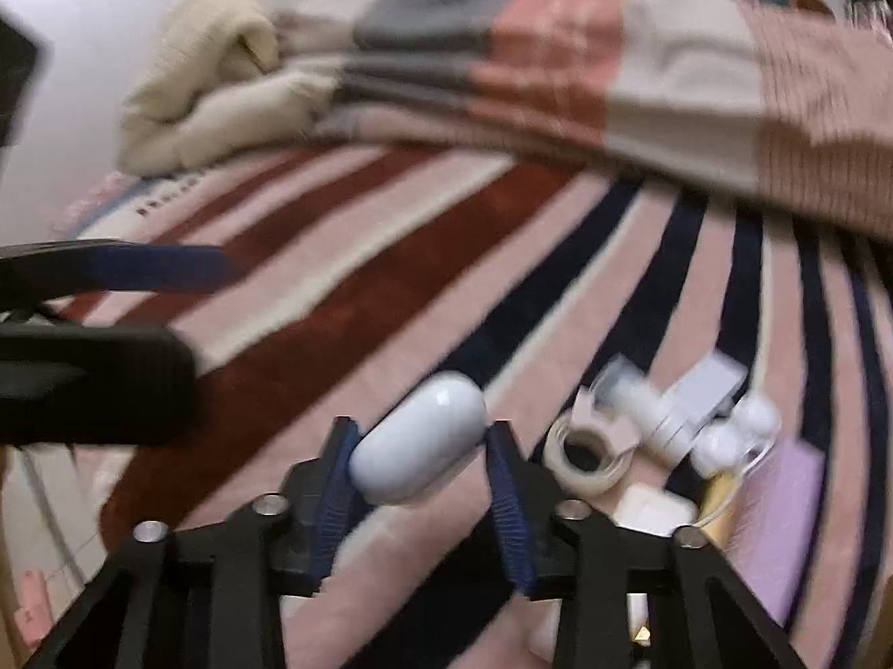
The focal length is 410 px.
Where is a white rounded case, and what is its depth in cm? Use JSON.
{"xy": [417, 448], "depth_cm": 10.5}
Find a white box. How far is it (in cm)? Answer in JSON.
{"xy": [705, 385], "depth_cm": 17.1}
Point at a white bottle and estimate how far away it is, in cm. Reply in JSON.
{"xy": [650, 405], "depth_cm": 16.6}
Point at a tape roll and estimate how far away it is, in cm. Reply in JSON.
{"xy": [587, 458], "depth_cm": 17.1}
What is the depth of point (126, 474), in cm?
19.2
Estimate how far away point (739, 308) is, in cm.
22.1
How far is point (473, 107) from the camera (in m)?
0.407
